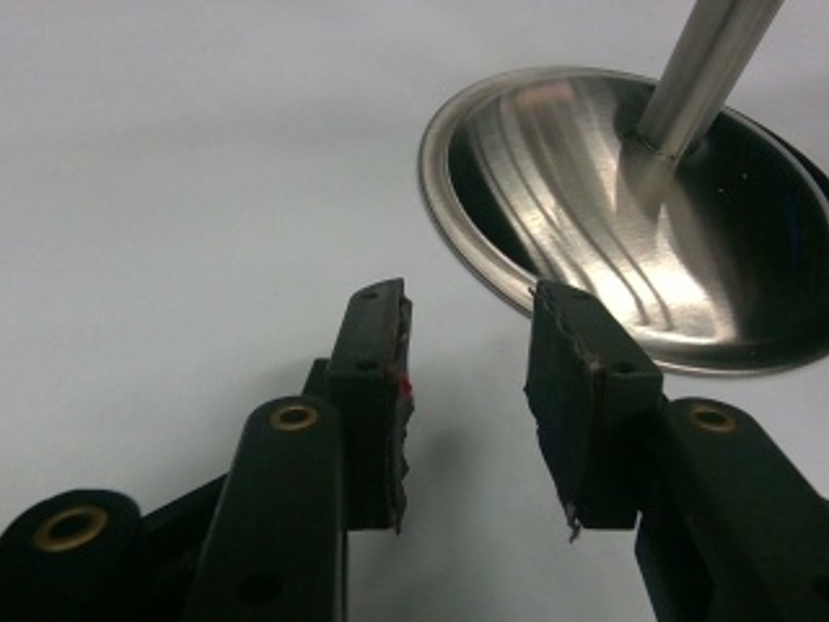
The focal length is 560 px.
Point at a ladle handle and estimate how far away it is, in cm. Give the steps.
Location: (700, 55)
Edges: (675, 50), (735, 85)
Apparent size = sqrt((735 - 675)^2 + (85 - 50)^2) = 69 px
Real size ≈ 1.9 cm
Distance from the camera = focal length * real size / apparent size = 560 * 1.9 / 69 = 15.4 cm
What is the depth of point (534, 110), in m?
0.200
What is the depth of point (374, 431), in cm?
7.3
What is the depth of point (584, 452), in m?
0.074
